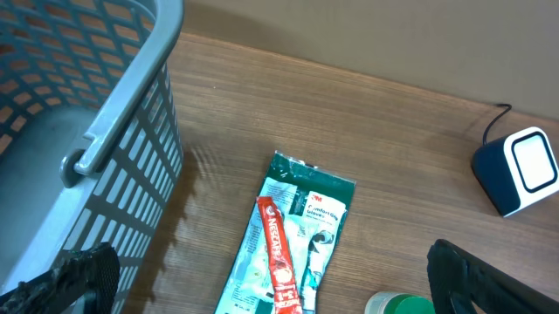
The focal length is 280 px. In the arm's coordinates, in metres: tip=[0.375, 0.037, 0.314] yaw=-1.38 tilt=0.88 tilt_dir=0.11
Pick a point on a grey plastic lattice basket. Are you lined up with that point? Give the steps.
Grey plastic lattice basket: pixel (92, 148)
Spot straight below the gripper: (256, 276)
Offset right in the image: about -0.100 m
Offset up in the image: about 0.059 m
Image right, in the arm's axes = (cos(yaw), sin(yaw)) = (cos(-1.38), sin(-1.38)) = (0.190, -0.982)
Image up, in the arm's axes = (-sin(yaw), cos(yaw)) = (0.982, 0.190)
Move = offset right * image right + offset up * image up = -0.100 * (0.190, -0.982) + 0.059 * (0.982, 0.190) = (0.039, 0.109) m
New position = tip + move = (0.375, 0.037) + (0.039, 0.109) = (0.414, 0.146) m
Length of the move = sqrt(0.039^2 + 0.109^2) = 0.116 m
Lined up (within 0.02 m)? 0.116 >= 0.02, so no
